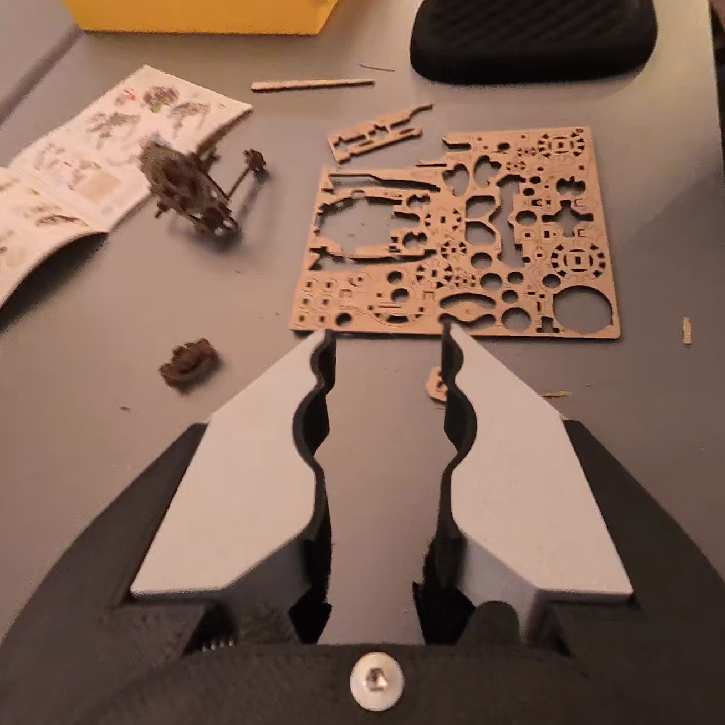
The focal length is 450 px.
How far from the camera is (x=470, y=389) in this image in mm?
101

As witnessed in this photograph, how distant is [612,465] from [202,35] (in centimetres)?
53.3

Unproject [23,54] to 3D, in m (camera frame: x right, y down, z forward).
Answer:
(-0.341, -0.312, 0.487)

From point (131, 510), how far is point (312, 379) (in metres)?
0.05

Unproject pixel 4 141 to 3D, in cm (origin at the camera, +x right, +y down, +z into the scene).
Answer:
(-30.7, -19.0, 41.4)

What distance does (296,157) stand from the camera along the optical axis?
0.34 metres

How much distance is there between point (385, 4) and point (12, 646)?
1.697 feet

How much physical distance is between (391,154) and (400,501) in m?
0.24

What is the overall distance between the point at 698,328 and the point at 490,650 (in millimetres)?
240

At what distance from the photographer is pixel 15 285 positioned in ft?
1.00

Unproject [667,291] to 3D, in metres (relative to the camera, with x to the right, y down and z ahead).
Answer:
(0.168, -0.038, 0.234)

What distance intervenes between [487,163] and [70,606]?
0.32m

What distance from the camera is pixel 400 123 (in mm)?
336

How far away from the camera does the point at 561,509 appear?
7.2 cm

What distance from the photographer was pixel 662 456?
0.643 ft

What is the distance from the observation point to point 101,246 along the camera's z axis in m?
0.33

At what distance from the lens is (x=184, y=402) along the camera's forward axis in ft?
0.84

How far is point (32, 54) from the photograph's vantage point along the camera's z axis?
0.48 meters
